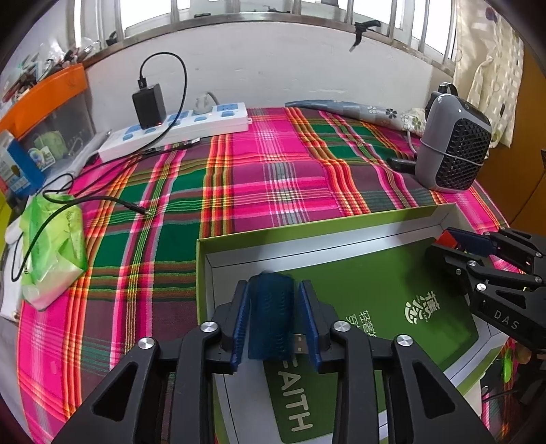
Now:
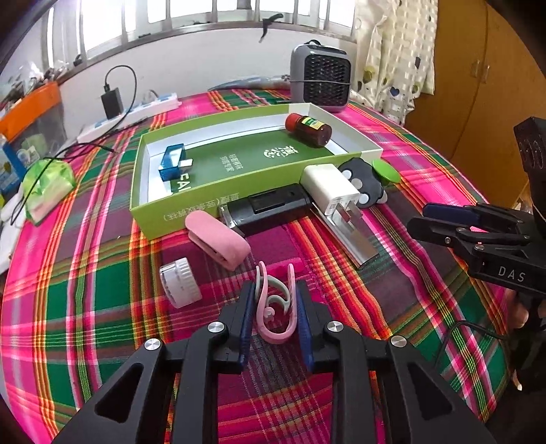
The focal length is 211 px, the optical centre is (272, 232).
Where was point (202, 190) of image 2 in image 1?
out of view
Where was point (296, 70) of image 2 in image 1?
[436, 133]
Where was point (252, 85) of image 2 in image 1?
[346, 112]
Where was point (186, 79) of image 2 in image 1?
[255, 80]
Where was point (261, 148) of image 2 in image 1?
[400, 297]
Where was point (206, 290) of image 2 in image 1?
out of view
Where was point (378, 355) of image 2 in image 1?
on the gripper
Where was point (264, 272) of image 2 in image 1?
out of view
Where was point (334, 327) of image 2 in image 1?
on the gripper
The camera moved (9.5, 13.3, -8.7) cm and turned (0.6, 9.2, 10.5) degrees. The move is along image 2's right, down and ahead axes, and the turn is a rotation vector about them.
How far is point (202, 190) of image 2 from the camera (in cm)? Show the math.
Same point in image 1: out of view, so can't triangulate
Depth ≈ 13.7 cm
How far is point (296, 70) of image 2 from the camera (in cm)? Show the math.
Same point in image 1: (436, 133)
Lens distortion: too large to triangulate
Depth ≈ 27.2 cm
